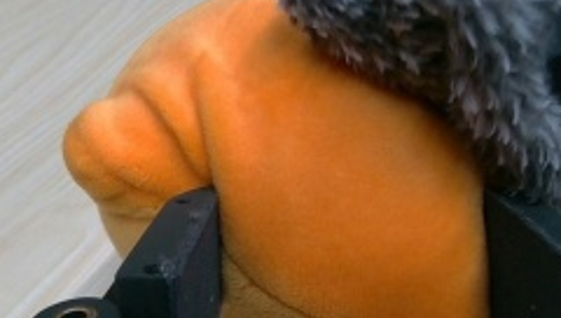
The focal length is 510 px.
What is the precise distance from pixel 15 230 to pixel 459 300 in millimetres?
208

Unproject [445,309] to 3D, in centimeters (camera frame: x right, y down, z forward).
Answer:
(2.7, 2.5, 8.1)

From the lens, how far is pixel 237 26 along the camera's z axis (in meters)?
0.099

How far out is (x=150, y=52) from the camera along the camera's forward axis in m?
0.104

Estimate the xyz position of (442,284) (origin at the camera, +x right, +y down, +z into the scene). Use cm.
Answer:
(2.7, 2.0, 8.0)

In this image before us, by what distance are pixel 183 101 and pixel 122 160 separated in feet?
0.053

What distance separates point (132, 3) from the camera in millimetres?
391

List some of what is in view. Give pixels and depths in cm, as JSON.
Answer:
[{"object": "grey cloth", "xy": [431, 15], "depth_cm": 8.3}, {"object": "orange plush", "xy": [337, 199], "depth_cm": 8.5}]

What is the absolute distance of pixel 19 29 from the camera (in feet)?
1.183

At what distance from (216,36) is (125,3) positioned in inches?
12.69

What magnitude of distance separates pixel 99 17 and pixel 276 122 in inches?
12.56

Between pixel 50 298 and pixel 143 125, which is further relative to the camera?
pixel 50 298

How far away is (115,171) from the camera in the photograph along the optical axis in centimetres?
9.8

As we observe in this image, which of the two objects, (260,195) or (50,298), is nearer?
(260,195)

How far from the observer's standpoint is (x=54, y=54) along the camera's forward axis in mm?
337

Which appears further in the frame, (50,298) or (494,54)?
(50,298)

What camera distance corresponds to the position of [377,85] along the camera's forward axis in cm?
8.9

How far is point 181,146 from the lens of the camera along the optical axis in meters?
0.096
